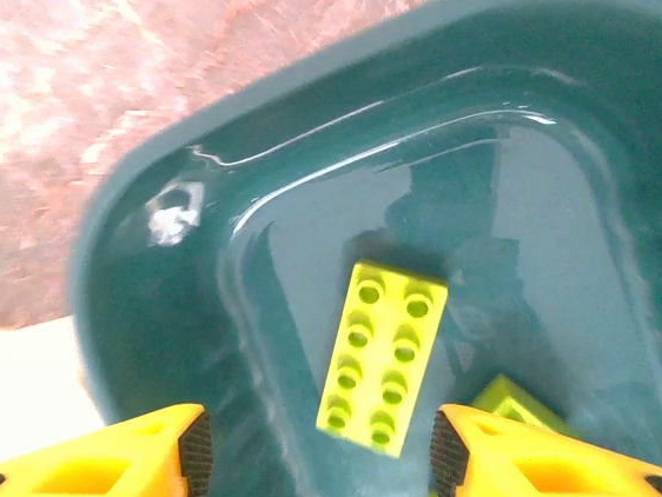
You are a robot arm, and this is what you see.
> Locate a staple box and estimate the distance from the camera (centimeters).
Not in this picture
> What's the range from the camera to the dark teal tub @ column 150, row 316? (in centimeters)
13.8
> Is the surface at column 624, row 415 at less than 30 centimetres from the camera? (Y/N)
Y
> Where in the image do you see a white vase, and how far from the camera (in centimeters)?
No white vase in this image
